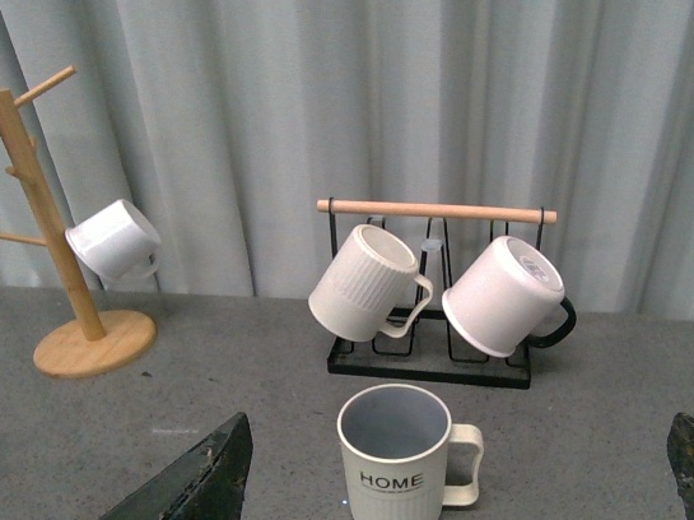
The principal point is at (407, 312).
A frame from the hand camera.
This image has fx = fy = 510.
Identify the cup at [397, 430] and give its position relative to the camera as x, y, z in cm, using the axes x right, y down, z forward.
Answer:
(-0.9, 9.9, 42.8)
pos of the smooth white mug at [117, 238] relative to cam, x right, y down, z forward, in cm
Answer:
(-31.2, -7.8, 54.0)
